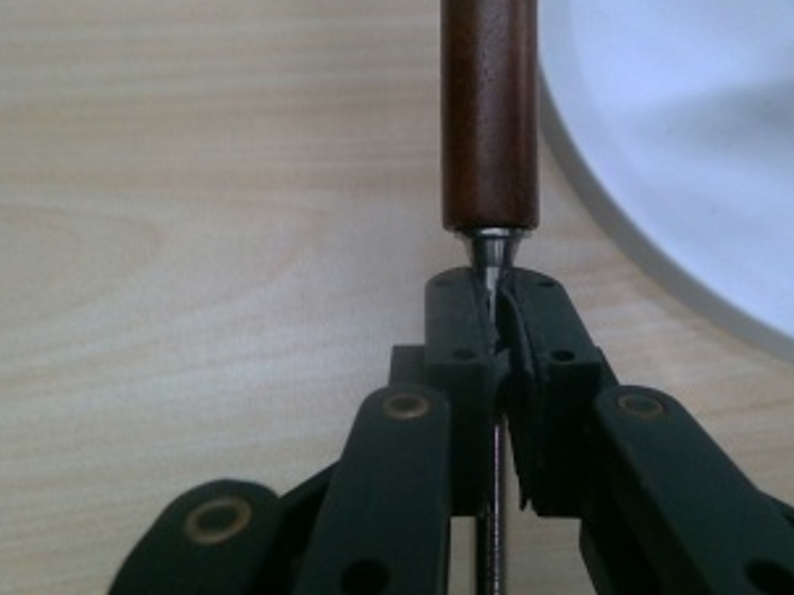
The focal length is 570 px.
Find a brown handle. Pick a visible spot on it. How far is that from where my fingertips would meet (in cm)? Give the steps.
Where the fingertips would meet: at (488, 313), depth ≈ 11.2 cm
Brown handle: at (491, 182), depth ≈ 10.0 cm
Ahead = object depth - fingertip depth = 10.0 - 11.2 = -1.2 cm
Right of the fingertips ≈ -0.1 cm
Down from the fingertips ≈ -2.4 cm
Straight-line distance = sqrt(ahead^2 + right^2 + down^2) = sqrt((-1.2)^2 + (-0.1)^2 + (-2.4)^2) = 2.7 cm
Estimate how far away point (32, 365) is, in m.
0.139
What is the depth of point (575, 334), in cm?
8.6
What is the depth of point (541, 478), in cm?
8.0
